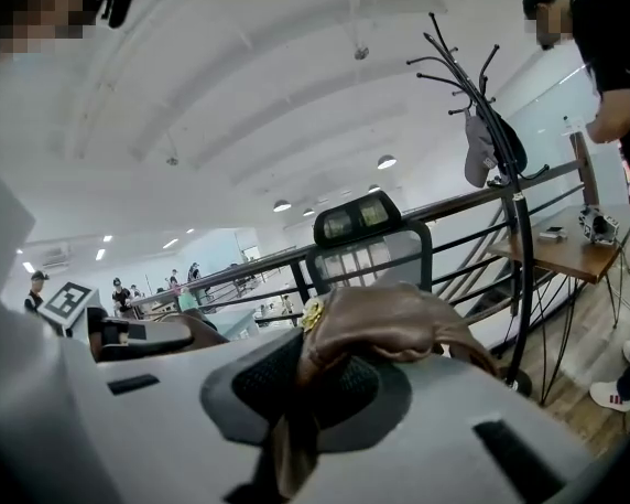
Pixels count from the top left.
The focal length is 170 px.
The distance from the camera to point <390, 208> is 0.55 metres.
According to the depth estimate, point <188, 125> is 1.89 metres from the camera.
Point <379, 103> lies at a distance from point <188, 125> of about 3.64 metres.
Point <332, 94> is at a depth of 2.39 metres.
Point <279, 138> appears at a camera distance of 3.26 metres.
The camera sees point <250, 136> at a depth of 2.95 metres.
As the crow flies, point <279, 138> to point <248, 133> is 0.71 metres.
